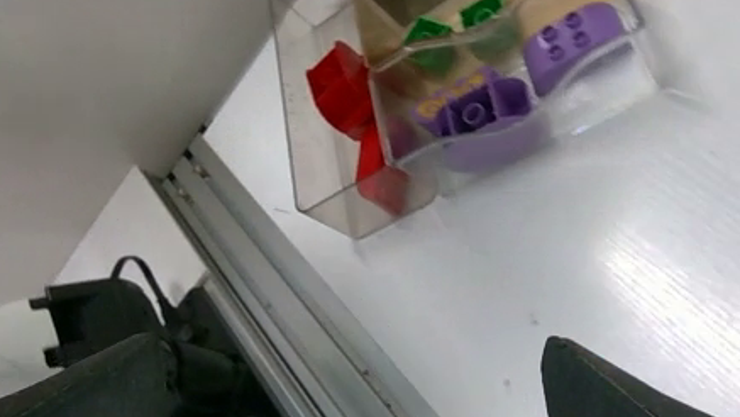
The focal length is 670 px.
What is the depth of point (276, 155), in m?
0.572
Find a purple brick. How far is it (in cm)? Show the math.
Location: (561, 43)
Opposite edges: (530, 72), (613, 7)
Apparent span = sqrt((613 - 530)**2 + (72 - 7)**2) = 105 px
Real span ~ 6.2 cm
Depth = focal length * real span / apparent span = 670 * 6.2 / 105 = 39.6 cm
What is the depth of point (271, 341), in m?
0.518
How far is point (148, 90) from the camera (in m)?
0.643
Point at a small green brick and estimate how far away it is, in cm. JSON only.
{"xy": [437, 61], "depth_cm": 43.6}
